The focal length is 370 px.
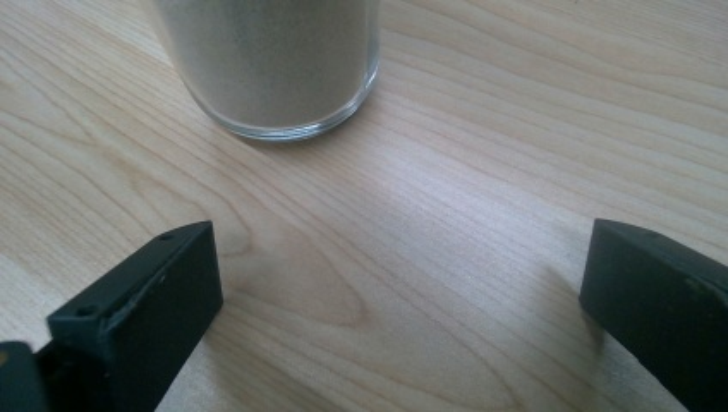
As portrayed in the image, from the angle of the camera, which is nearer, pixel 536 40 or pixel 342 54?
pixel 342 54

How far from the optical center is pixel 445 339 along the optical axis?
112mm

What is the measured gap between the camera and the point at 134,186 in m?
0.136

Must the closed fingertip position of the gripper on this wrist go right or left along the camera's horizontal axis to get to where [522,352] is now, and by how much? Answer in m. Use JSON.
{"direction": "right", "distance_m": 0.038}

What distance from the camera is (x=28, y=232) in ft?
0.422

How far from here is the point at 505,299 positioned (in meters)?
0.117

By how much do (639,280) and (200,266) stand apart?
0.299 feet

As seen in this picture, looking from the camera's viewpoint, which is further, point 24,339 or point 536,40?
point 536,40

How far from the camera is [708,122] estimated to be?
14.6cm

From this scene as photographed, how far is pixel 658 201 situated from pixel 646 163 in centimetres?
1.6

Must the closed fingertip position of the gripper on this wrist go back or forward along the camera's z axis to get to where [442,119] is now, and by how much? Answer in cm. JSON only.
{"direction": "forward", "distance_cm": 3.5}

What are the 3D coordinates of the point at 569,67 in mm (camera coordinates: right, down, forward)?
(88, -59, 159)

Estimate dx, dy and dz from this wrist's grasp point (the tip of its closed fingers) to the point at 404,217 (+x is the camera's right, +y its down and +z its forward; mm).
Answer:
(5, -3, 17)

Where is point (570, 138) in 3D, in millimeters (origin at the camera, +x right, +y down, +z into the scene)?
(80, -26, 143)

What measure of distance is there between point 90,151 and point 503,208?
0.514 ft

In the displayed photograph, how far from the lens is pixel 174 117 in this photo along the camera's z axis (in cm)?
15.0

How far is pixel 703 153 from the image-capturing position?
14.0cm

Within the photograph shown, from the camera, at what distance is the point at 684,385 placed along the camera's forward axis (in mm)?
67

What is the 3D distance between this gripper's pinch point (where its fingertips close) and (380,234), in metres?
0.015

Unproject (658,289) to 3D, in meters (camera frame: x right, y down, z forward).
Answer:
(0.056, 0.016, 0.070)

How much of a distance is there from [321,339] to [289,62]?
82 mm

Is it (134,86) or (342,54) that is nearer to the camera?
(342,54)

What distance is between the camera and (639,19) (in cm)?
17.3

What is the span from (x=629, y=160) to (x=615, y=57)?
5.5cm

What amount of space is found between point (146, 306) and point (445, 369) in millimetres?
82
